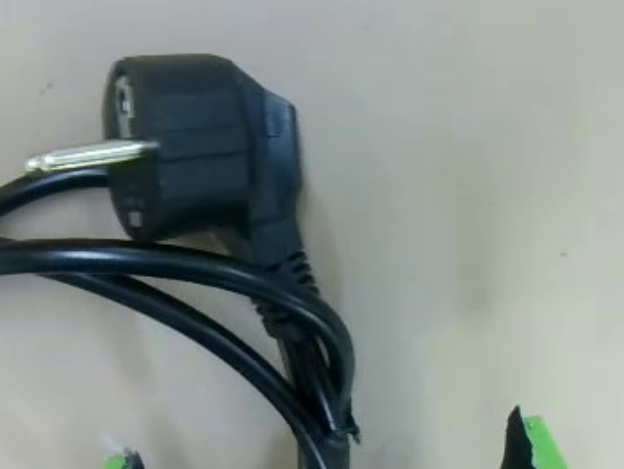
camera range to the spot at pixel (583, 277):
16 centimeters
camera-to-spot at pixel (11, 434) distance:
17 centimeters
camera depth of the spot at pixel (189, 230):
13 centimeters
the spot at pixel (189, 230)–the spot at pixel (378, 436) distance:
9 centimeters
